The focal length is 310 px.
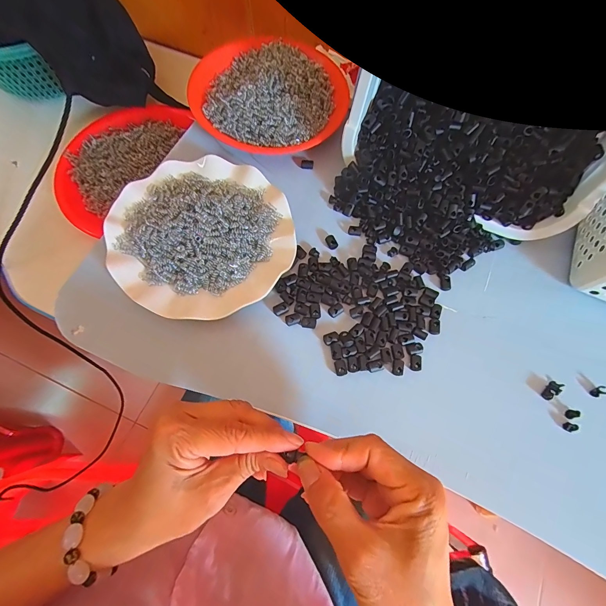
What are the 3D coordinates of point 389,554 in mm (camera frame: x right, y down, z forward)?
(46, 135, 165)

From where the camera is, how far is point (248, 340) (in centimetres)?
30.0

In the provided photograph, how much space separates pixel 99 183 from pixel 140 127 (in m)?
0.102

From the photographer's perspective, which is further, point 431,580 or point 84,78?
point 84,78

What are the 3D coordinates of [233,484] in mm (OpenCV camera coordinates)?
(-45, 117, 199)

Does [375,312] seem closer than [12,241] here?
Yes

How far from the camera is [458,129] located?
1.024 feet

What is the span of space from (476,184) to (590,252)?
13.4cm

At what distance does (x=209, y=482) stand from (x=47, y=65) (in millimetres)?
586

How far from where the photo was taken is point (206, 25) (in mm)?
478

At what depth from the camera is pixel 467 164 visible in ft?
1.054

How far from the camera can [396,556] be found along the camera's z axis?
0.166 m

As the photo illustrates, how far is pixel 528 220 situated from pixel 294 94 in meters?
0.304

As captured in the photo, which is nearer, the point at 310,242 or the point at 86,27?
the point at 310,242

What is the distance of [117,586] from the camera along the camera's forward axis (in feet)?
0.799

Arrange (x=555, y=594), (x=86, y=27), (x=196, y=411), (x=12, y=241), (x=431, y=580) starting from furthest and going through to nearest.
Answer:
(x=555, y=594) → (x=86, y=27) → (x=12, y=241) → (x=196, y=411) → (x=431, y=580)

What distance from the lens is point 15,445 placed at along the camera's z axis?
76.6 centimetres

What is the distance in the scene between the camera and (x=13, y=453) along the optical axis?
2.451ft

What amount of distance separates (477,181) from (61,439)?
1146 mm

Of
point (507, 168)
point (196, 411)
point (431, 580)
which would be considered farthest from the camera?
point (507, 168)

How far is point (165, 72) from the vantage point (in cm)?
48.4

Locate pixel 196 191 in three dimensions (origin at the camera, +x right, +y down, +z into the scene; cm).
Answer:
(-11.2, -11.7, 32.5)
